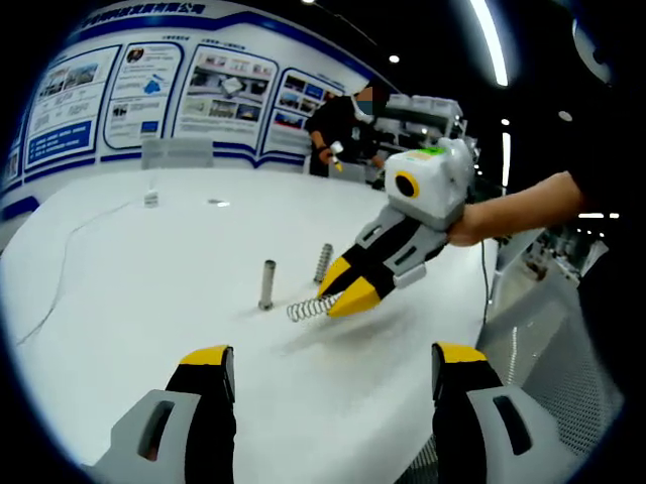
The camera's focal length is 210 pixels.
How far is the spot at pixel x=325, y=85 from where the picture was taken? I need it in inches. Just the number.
83.3
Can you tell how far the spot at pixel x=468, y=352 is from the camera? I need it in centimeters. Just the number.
8.2
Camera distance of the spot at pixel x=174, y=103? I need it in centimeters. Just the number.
121.8
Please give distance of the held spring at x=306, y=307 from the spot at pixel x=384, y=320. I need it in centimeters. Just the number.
11.4
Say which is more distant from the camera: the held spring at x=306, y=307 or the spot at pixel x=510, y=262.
spot at pixel x=510, y=262
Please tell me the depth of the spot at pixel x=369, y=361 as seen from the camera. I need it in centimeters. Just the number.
19.2
